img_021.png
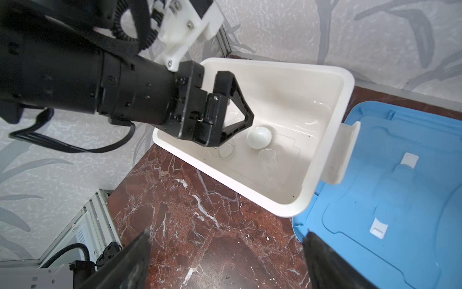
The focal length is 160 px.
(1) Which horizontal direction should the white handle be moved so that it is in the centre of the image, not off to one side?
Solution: left
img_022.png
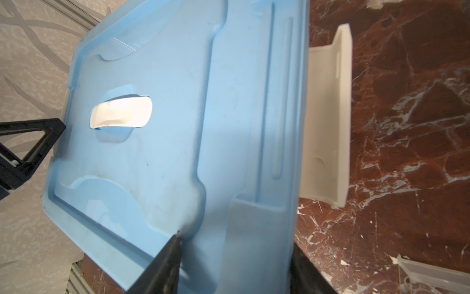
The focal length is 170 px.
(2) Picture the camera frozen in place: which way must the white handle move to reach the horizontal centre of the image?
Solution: right
